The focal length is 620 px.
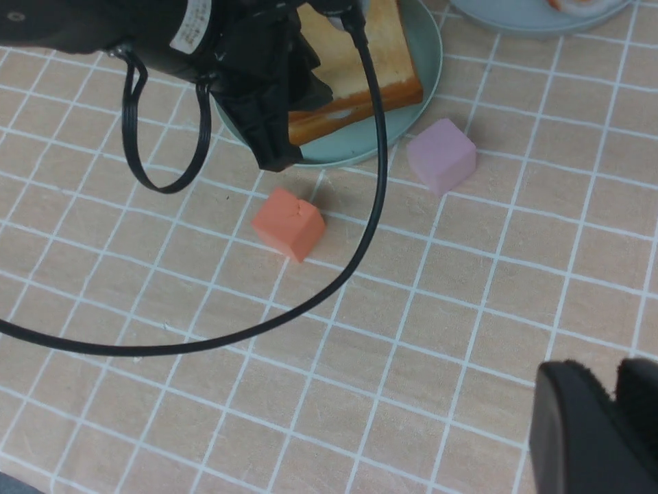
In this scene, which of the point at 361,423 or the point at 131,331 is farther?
the point at 131,331

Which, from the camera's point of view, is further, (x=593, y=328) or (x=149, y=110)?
(x=149, y=110)

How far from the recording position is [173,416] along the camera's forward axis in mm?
438

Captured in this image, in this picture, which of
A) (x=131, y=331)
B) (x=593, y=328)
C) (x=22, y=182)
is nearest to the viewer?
(x=593, y=328)

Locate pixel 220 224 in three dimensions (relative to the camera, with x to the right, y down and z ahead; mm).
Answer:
(-85, -18, 492)

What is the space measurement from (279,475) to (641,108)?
36.7 centimetres

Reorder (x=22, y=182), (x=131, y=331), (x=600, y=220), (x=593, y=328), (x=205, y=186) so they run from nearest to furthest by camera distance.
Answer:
(x=593, y=328)
(x=600, y=220)
(x=131, y=331)
(x=205, y=186)
(x=22, y=182)

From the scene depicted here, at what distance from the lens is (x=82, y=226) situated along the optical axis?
51.8 cm

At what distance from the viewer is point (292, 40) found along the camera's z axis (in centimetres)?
38.3

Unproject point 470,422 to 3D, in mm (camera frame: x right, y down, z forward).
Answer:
(90, 112, 393)

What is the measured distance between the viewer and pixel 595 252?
0.419 m

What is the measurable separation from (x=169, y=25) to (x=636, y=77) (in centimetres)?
34.7

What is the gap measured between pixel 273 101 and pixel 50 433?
29.0cm

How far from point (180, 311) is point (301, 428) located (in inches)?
5.13

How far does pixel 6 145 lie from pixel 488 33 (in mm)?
431

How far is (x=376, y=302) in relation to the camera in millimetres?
439

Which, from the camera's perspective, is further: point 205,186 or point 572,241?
point 205,186

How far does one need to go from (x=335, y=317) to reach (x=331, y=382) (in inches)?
1.83

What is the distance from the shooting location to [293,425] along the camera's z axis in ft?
1.371

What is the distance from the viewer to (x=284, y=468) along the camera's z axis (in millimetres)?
408

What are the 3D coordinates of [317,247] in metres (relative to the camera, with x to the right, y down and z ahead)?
(-0.008, 0.000, 0.466)

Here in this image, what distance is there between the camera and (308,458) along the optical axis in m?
0.407

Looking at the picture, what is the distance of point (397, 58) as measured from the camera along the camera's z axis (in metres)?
0.455
